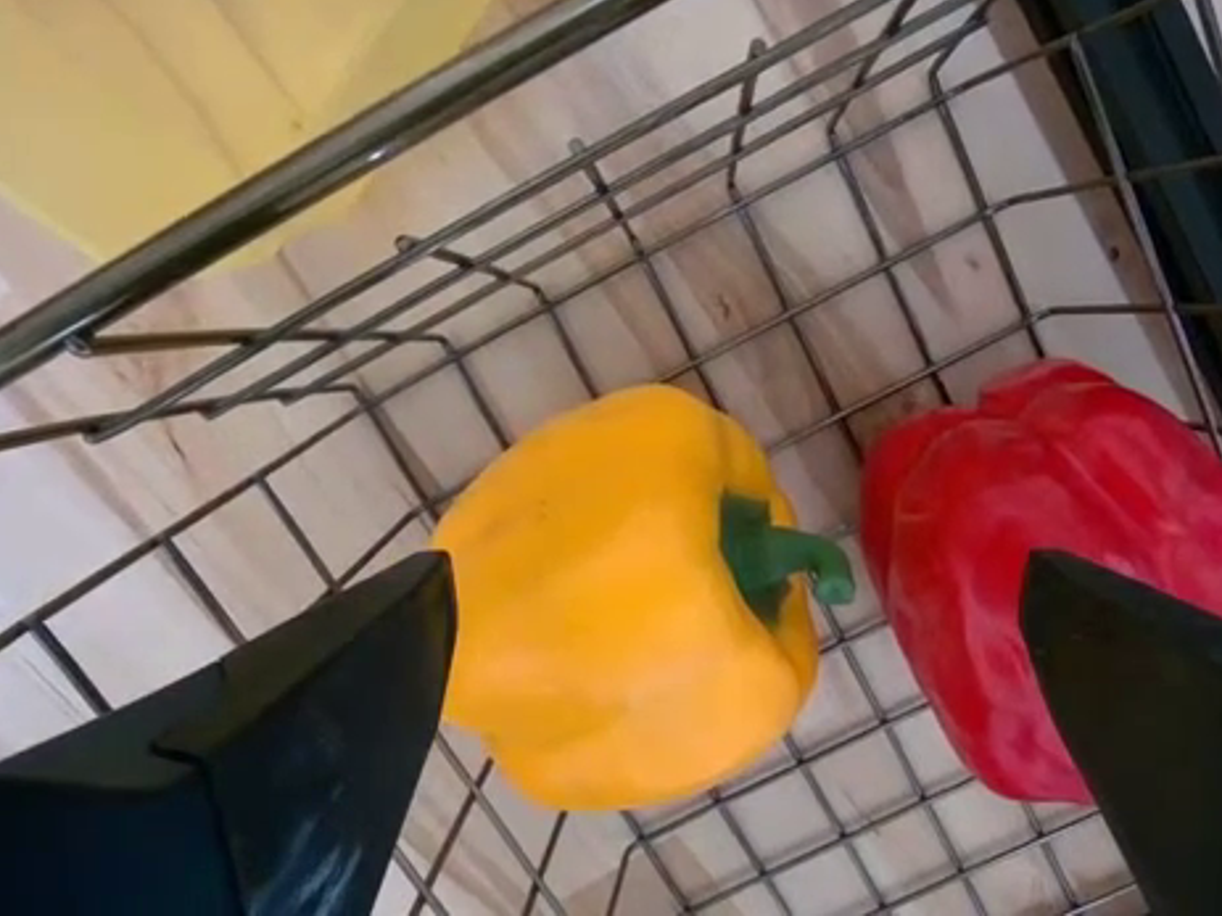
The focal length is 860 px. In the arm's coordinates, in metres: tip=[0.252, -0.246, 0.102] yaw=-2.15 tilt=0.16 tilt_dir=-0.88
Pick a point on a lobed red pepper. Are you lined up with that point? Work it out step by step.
Lobed red pepper: pixel (1062, 468)
Where the gripper would land: (717, 518)
Error right in the picture ≈ 0.063 m
Error up in the picture ≈ 0.006 m
Picture right, in the arm's axes = (cos(yaw), sin(yaw)) = (cos(-2.15), sin(-2.15)) = (-0.547, -0.837)
Picture up, in the arm's axes = (-sin(yaw), cos(yaw)) = (0.837, -0.547)
Move = error right × picture right + error up × picture up = 0.063 × (-0.547, -0.837) + 0.006 × (0.837, -0.547) = (-0.029, -0.056) m
Target = tip + move = (0.252, -0.246) + (-0.029, -0.056) = (0.223, -0.302) m
Length of the move = √((-0.029)² + (-0.056)²) = 0.063 m
Lined up (within 0.02 m)? 0.063 ≥ 0.02, so no
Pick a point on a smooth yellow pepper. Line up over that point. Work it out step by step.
Smooth yellow pepper: pixel (608, 587)
Where the gripper would land: (717, 518)
Error right in the picture ≈ -0.018 m
Error up in the picture ≈ -0.009 m
Picture right, in the arm's axes = (cos(yaw), sin(yaw)) = (cos(-2.15), sin(-2.15)) = (-0.547, -0.837)
Picture up, in the arm's axes = (-sin(yaw), cos(yaw)) = (0.837, -0.547)
Move = error right × picture right + error up × picture up = -0.018 × (-0.547, -0.837) + (-0.009) × (0.837, -0.547) = (0.002, 0.020) m
Target = tip + move = (0.252, -0.246) + (0.002, 0.020) = (0.254, -0.226) m
Length of the move = √(0.002² + 0.020²) = 0.02010 m
Lined up already (within 0.02 m)? 0.02010 ≥ 0.02, so no
